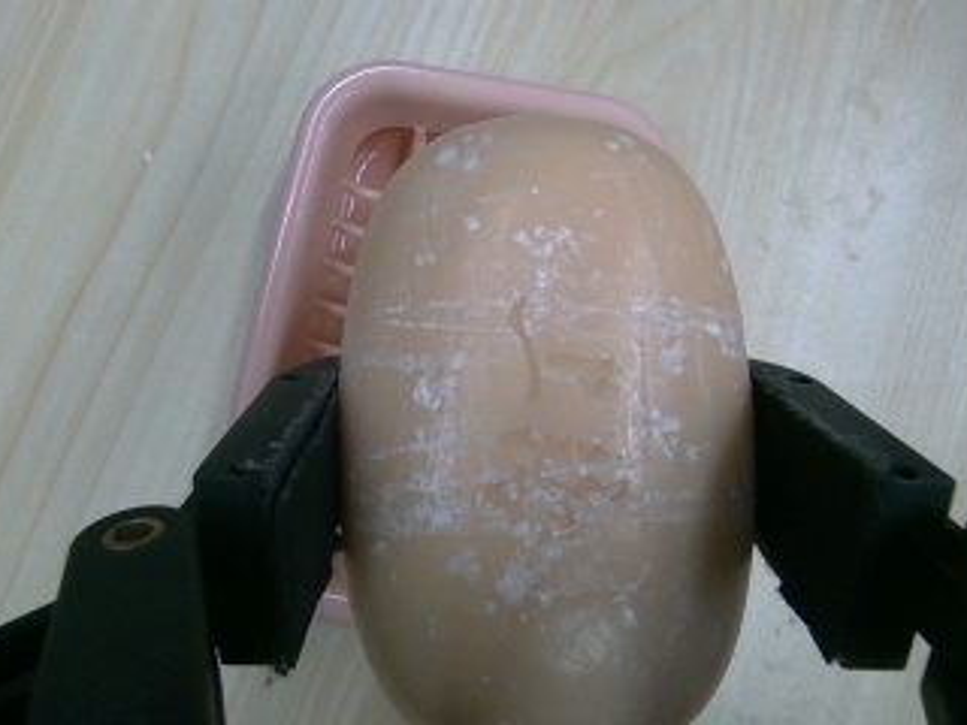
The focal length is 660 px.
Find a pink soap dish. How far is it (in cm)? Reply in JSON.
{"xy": [388, 104], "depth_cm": 15.2}
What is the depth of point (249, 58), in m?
0.18
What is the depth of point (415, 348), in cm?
7.8
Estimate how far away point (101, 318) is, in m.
0.17
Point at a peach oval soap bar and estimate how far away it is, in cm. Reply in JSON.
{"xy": [545, 400], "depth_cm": 7.4}
